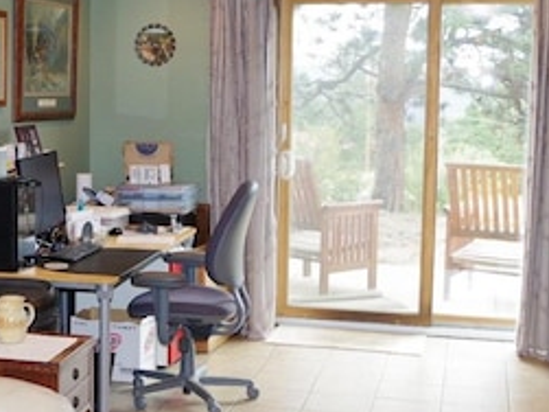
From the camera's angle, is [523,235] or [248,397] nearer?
[248,397]

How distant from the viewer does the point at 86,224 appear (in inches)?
211

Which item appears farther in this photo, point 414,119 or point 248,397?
point 414,119

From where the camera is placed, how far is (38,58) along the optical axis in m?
5.95

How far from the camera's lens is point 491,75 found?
261 inches

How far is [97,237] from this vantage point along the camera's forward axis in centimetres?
536

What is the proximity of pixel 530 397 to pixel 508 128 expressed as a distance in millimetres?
1787

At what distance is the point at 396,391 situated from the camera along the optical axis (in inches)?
219

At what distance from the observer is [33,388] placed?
9.74ft

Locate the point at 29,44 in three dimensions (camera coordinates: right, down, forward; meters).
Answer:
(-1.33, -0.88, 5.82)

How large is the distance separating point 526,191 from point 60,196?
8.69ft

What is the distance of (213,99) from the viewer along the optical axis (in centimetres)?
650

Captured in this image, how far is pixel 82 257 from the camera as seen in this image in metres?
4.91

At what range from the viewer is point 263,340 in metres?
6.51

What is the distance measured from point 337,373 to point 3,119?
7.25ft

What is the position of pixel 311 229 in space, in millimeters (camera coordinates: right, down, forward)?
(225, 143, 6879)

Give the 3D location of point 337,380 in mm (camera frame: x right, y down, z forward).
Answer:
(321, 900, 5714)

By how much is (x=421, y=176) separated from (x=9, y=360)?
3.91 meters

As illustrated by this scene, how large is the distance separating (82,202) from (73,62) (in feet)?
3.20

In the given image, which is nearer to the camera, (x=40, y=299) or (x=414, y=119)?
(x=40, y=299)

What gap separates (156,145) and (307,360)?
158 cm
